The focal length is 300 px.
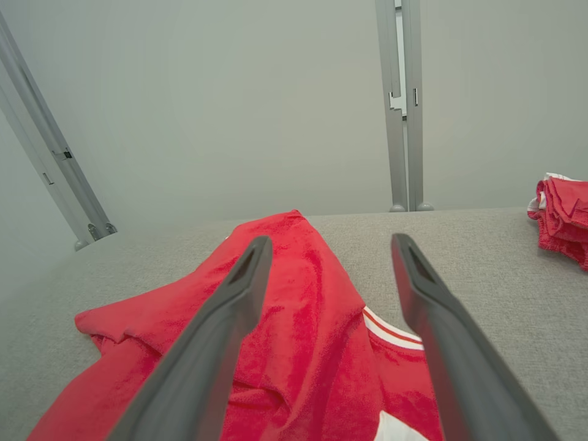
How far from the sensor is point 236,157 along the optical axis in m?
0.81

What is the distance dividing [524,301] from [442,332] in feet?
0.77

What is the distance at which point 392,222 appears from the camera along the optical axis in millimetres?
418

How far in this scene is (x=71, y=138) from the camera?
3.166ft

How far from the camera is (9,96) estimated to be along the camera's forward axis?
810 millimetres

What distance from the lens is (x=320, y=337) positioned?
199 mm

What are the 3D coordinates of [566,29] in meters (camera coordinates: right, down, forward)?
(0.474, -0.335, 0.467)

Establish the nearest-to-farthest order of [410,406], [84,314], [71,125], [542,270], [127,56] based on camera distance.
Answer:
[410,406] → [542,270] → [84,314] → [127,56] → [71,125]

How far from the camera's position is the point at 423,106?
609 mm

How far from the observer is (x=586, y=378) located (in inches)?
6.85

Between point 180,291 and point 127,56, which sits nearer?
point 180,291

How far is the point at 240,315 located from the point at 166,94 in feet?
2.77

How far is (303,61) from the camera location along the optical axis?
64.6cm

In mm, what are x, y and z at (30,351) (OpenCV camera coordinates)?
(-286, 143, 343)

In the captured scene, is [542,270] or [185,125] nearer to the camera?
[542,270]

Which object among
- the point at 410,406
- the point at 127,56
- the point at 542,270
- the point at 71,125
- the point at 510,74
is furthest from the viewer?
the point at 71,125

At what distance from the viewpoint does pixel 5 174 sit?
2.620ft

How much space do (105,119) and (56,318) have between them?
0.69m

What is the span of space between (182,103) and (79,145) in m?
0.42

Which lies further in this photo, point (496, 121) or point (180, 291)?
point (496, 121)

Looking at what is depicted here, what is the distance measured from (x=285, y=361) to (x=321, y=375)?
30 mm

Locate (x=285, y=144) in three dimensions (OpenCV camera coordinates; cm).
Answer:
(-1.9, -18.7, 74.9)

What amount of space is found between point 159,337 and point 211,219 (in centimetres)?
71.7
